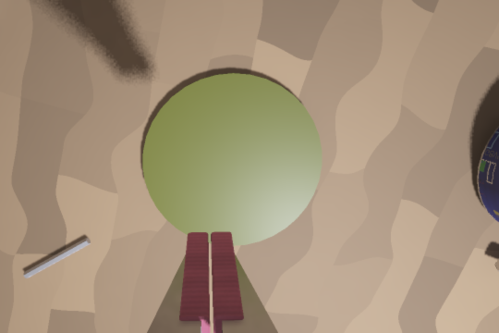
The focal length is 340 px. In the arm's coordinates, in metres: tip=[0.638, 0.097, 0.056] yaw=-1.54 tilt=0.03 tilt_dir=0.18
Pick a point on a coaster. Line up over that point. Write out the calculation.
Coaster: at (232, 158)
Going straight down, the gripper lands at: (208, 175)
Offset right in the image: about 0.013 m
Offset up in the image: about 0.010 m
Image right, in the arm's axes = (cos(yaw), sin(yaw)) = (cos(-1.54), sin(-1.54)) = (0.031, -1.000)
Image up, in the arm's axes = (-sin(yaw), cos(yaw)) = (1.000, 0.031)
Move = offset right * image right + offset up * image up = 0.013 * (0.031, -1.000) + 0.010 * (1.000, 0.031) = (0.010, -0.013) m
New position = tip + move = (0.638, 0.097) + (0.010, -0.013) = (0.648, 0.084) m
Length of the move = sqrt(0.010^2 + (-0.013)^2) = 0.016 m
Lined up to begin with (within 0.02 m)? 0.016 < 0.02, so yes
